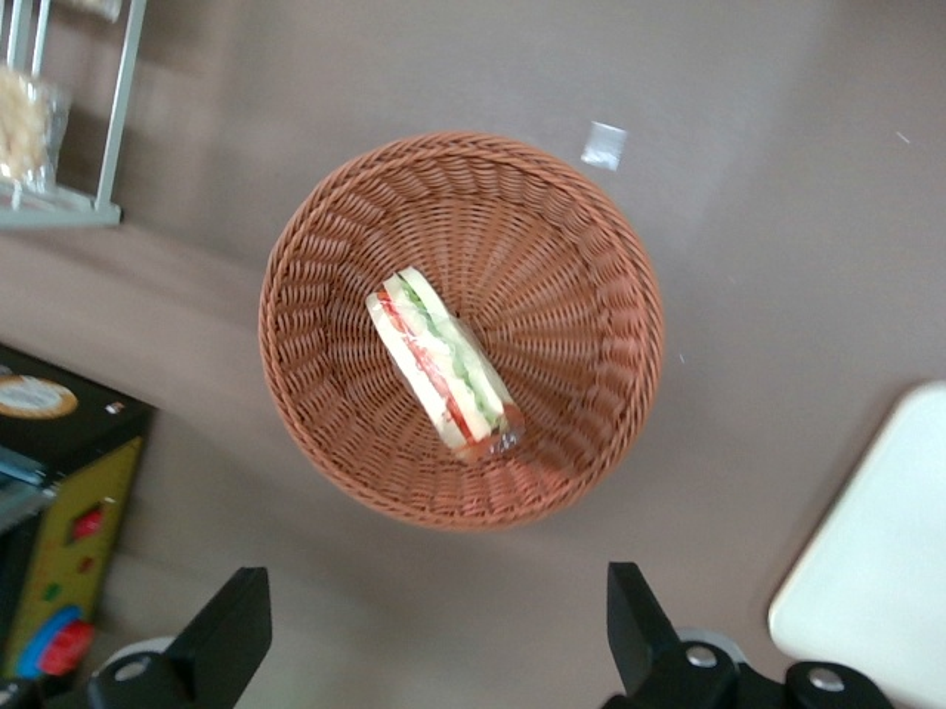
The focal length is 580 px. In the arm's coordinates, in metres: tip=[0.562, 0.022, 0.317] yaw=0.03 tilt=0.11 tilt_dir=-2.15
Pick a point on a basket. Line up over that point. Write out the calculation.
Basket: at (569, 310)
Where the gripper would land: (478, 355)
Gap right in the picture ≈ 0.068 m
Gap up in the picture ≈ 0.017 m
Picture right, in the arm's axes = (cos(yaw), sin(yaw)) = (cos(0.03), sin(0.03)) = (1.000, 0.030)
Picture up, in the arm's axes = (-sin(yaw), cos(yaw)) = (-0.030, 1.000)
Move = gap right × picture right + gap up × picture up = 0.068 × (1.000, 0.030) + 0.017 × (-0.030, 1.000) = (0.067, 0.019) m
Target = tip + move = (0.562, 0.022) + (0.067, 0.019) = (0.629, 0.041) m
Length of the move = √(0.067² + 0.019²) = 0.070 m
Lined up already (within 0.02 m)? 0.070 ≥ 0.02, so no
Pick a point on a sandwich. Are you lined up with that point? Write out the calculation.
Sandwich: at (444, 364)
Where the gripper would land: (478, 355)
Gap right in the picture ≈ -0.022 m
Gap up in the picture ≈ -0.004 m
Picture right, in the arm's axes = (cos(yaw), sin(yaw)) = (cos(0.03), sin(0.03)) = (1.000, 0.030)
Picture up, in the arm's axes = (-sin(yaw), cos(yaw)) = (-0.030, 1.000)
Move = gap right × picture right + gap up × picture up = -0.022 × (1.000, 0.030) + (-0.004) × (-0.030, 1.000) = (-0.022, -0.005) m
Target = tip + move = (0.562, 0.022) + (-0.022, -0.005) = (0.540, 0.017) m
Length of the move = √((-0.022)² + (-0.005)²) = 0.023 m
Lined up (within 0.02 m)? 0.023 ≥ 0.02, so no
